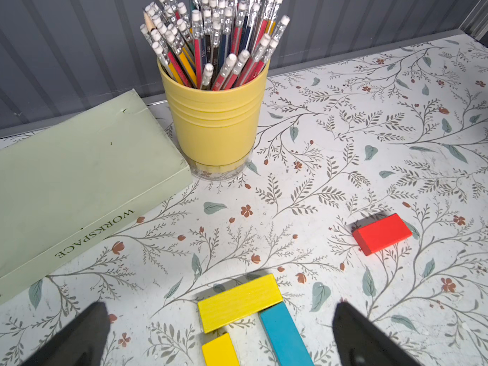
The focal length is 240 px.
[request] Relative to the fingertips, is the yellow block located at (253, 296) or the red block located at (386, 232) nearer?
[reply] the yellow block
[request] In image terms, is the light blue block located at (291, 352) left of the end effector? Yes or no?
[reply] no
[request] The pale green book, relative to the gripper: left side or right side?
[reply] left
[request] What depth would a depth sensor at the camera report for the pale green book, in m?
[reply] 0.300 metres
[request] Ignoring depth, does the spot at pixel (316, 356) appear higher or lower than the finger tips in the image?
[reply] lower
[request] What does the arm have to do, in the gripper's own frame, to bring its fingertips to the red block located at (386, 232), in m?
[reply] 0.203 metres to the right; 0.099 metres down; 0.168 metres forward
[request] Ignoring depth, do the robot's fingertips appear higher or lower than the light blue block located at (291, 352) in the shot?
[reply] higher
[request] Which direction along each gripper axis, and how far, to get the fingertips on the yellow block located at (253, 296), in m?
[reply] 0.038 metres to the right; 0.138 metres down; 0.115 metres forward
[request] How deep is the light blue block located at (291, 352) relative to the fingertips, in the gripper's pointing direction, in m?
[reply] 0.074 metres
